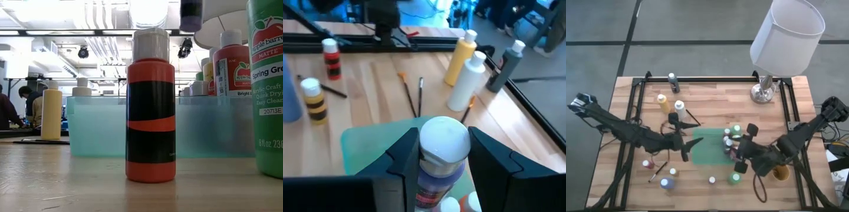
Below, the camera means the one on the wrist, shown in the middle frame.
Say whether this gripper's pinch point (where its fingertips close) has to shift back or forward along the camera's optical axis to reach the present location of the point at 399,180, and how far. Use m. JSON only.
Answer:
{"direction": "back", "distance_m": 0.052}

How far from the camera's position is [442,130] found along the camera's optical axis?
0.098 meters

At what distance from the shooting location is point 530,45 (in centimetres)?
313.4

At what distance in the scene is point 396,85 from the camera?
20.72 inches

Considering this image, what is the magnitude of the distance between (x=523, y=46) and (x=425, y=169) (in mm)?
514

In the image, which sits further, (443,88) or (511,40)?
(511,40)

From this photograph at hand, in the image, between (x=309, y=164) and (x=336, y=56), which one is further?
(x=336, y=56)

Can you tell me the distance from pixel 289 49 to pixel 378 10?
0.855 ft

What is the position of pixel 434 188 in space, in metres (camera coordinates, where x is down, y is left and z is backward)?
(0.047, -0.006, -0.109)

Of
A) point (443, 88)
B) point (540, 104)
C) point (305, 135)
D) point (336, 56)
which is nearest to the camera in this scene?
point (305, 135)

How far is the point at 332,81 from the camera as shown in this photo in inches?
19.01

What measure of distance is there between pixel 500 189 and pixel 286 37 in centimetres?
65.1

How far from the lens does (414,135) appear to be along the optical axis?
3.67 inches

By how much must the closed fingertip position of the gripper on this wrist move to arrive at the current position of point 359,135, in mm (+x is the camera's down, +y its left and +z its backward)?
(34, 127, -233)

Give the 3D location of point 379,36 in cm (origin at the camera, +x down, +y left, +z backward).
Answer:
(-21.3, 13.7, -58.5)

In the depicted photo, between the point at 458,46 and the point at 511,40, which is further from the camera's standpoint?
the point at 511,40

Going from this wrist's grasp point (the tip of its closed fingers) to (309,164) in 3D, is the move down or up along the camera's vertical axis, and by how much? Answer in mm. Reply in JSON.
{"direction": "down", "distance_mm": 85}

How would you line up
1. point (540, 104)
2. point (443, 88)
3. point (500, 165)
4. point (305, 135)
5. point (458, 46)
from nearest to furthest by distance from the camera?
point (500, 165), point (305, 135), point (458, 46), point (443, 88), point (540, 104)

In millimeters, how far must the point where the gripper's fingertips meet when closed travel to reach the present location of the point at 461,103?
388

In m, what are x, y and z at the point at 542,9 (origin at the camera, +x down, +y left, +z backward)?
(-1.532, -1.880, -2.960)

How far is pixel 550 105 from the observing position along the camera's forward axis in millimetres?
2128

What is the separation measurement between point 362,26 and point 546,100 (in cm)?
221.7

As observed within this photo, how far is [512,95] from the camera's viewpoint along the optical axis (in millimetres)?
613

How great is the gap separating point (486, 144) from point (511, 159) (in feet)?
0.049

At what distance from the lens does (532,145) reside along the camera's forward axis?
483mm

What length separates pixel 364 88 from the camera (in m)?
0.491

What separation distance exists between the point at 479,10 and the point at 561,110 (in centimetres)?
238.3
